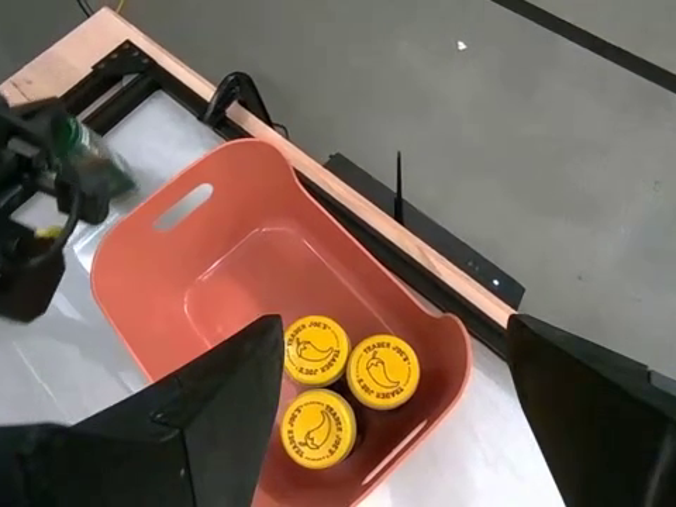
Of the point at (364,30) and the point at (513,393), the one sitting further away is the point at (364,30).
Of the point at (417,178) and the point at (17,359), the one sitting further away is the point at (417,178).
Of the point at (475,138) and the point at (459,379), the one sitting further away is the point at (475,138).
A string stretched from the point at (459,379) to the point at (180,348) would measure 25.5cm.
Looking through the camera, the point at (180,348) is about 42.4cm away.
The distance separating the point at (417,178) and the point at (17,359) is roughly 125.4cm.
Measured point to point, the point at (475,138) and the point at (513,393) are 130.2cm apart.
